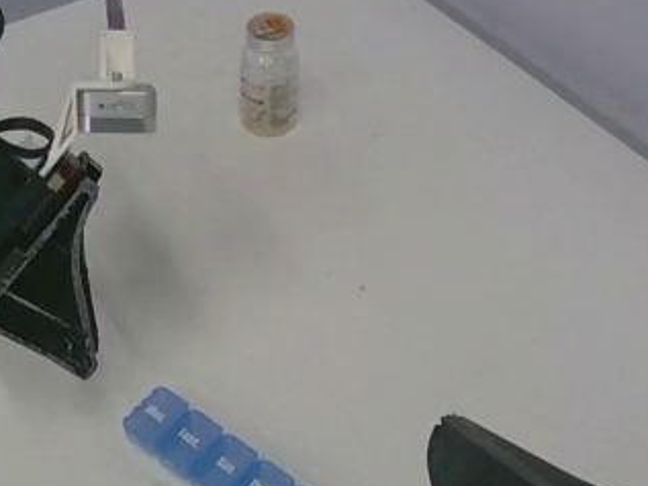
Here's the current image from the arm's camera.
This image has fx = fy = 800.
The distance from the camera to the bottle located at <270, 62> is 649 mm.
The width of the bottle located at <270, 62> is 46 mm.
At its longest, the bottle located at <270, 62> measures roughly 102 mm.
